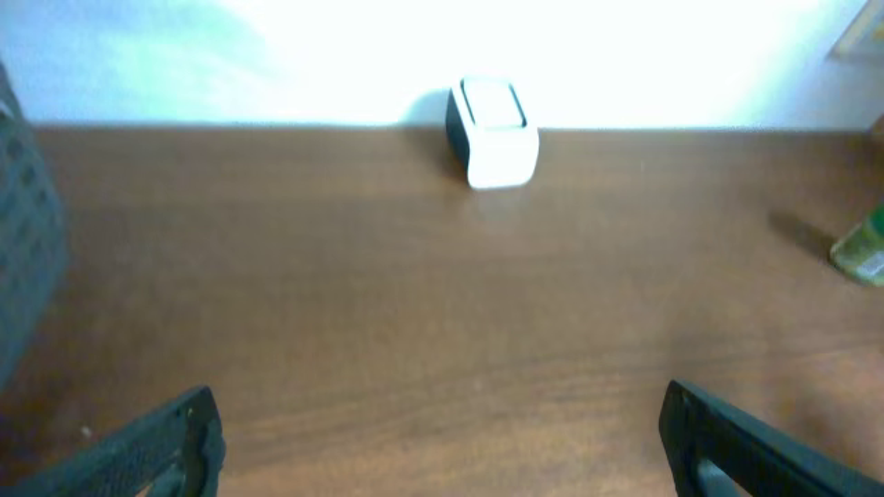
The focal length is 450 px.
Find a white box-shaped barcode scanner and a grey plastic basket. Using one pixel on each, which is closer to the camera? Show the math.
White box-shaped barcode scanner: pixel (489, 129), depth: about 52.1 cm
Grey plastic basket: pixel (32, 220), depth: about 32.9 cm
Depths: 32.9 < 52.1
Answer: grey plastic basket
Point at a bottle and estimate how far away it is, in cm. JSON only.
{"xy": [858, 250], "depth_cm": 52.3}
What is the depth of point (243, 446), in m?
0.307
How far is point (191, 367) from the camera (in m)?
0.341
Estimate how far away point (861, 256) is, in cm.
52.0
